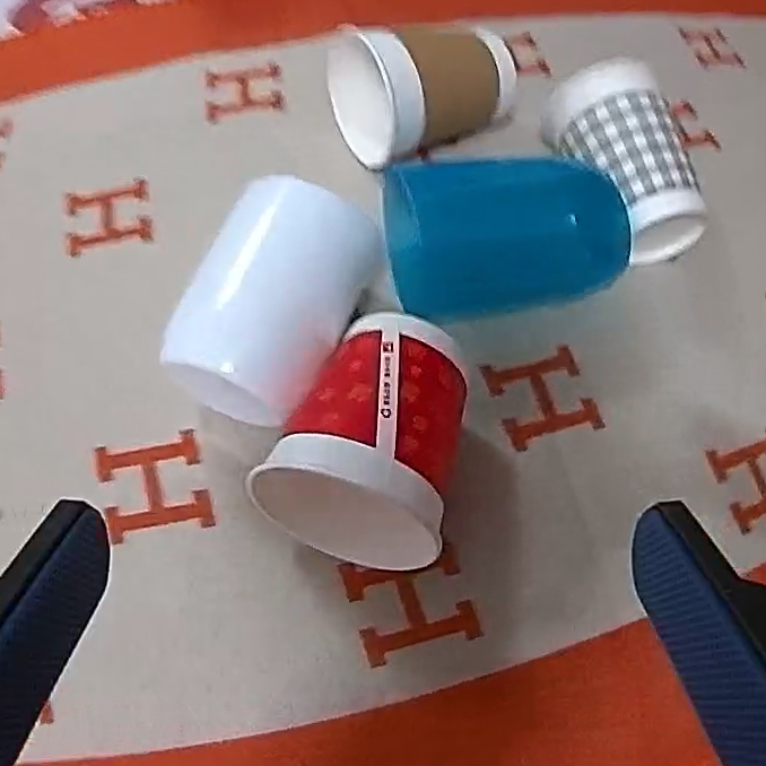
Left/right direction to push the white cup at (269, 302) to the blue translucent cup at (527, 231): right.
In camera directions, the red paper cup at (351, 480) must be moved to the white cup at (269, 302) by 3cm left, 6cm up and 5cm forward.
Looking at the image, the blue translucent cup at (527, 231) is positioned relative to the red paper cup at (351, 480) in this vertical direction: up.
